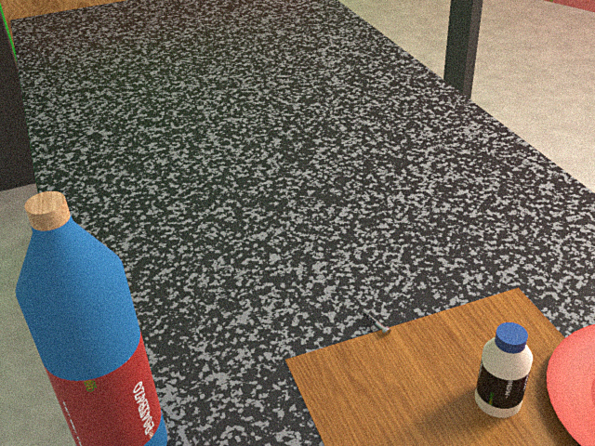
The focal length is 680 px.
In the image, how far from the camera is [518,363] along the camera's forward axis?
670mm

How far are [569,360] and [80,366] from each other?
0.517 meters

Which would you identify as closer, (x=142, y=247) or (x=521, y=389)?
(x=521, y=389)

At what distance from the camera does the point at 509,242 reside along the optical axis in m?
0.942

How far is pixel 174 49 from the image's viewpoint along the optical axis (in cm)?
152.1

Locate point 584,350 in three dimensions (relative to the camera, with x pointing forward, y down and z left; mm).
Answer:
(766, 144, -322)

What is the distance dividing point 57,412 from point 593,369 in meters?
1.189

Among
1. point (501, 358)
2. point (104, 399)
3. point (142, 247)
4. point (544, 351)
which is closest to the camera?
point (104, 399)

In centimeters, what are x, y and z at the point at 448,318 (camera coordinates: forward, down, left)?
(83.1, 11.6, -18.4)

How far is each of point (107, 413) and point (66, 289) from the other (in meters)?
0.143

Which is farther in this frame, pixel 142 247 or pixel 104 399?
pixel 142 247

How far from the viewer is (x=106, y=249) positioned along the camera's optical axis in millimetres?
569

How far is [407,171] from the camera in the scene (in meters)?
1.093

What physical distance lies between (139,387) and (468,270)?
1.537 feet

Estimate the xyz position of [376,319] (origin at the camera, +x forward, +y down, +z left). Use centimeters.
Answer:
(83.8, 11.8, -9.8)

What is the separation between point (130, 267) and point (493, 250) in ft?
1.629

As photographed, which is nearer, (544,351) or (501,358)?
(501,358)

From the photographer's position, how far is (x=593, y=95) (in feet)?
8.500

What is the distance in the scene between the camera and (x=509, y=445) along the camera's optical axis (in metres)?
0.688

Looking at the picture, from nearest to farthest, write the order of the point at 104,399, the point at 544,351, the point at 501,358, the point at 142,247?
1. the point at 104,399
2. the point at 501,358
3. the point at 544,351
4. the point at 142,247

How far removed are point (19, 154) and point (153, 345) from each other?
159.2 centimetres

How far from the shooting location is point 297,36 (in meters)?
1.549

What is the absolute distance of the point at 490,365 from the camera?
680mm
